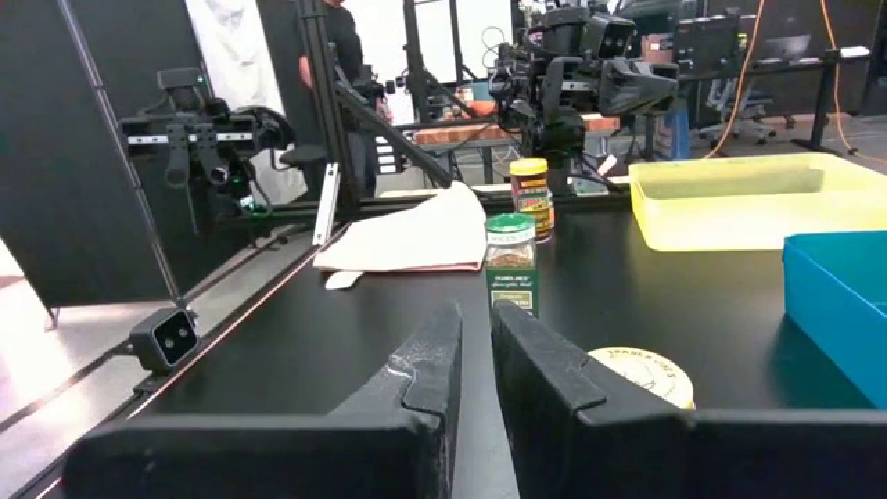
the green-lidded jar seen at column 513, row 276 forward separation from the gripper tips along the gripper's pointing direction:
26 centimetres.
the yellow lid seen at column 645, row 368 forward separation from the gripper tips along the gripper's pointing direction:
7 centimetres.
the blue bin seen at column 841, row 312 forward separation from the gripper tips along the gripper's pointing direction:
18 centimetres.
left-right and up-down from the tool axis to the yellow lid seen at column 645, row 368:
Right 8 centimetres and down 6 centimetres.
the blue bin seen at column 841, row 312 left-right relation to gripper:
Right.
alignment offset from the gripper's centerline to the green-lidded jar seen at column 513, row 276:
Right 5 centimetres and down 10 centimetres.
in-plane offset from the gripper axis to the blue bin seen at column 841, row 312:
Right 26 centimetres and down 9 centimetres.
